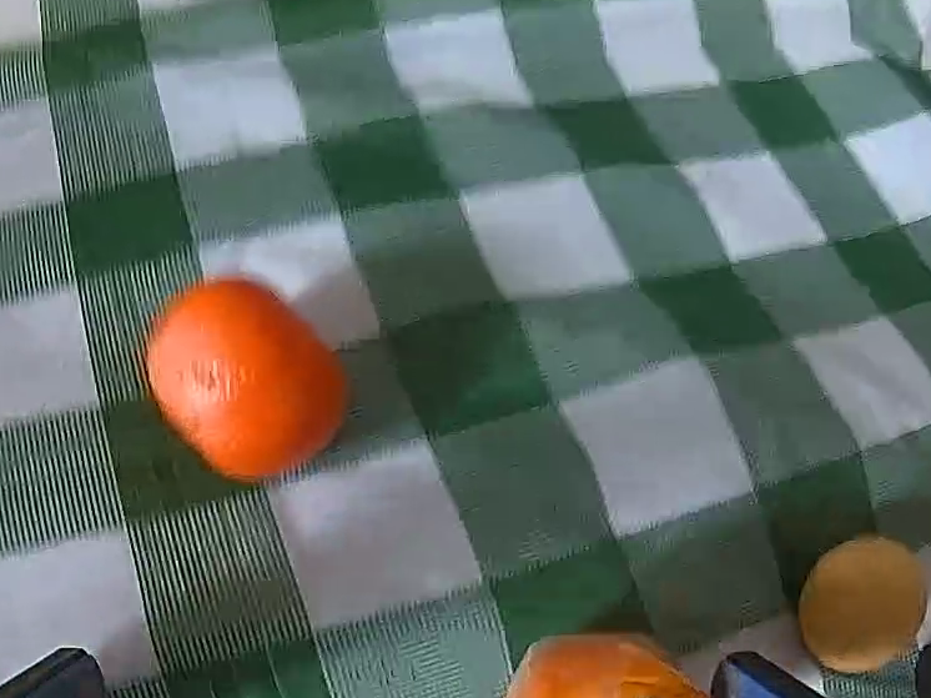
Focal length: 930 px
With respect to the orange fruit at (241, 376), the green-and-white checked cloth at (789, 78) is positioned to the right in the frame.
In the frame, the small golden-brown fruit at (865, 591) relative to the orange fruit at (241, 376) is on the right.
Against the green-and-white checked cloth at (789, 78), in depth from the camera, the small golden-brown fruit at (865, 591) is closer.
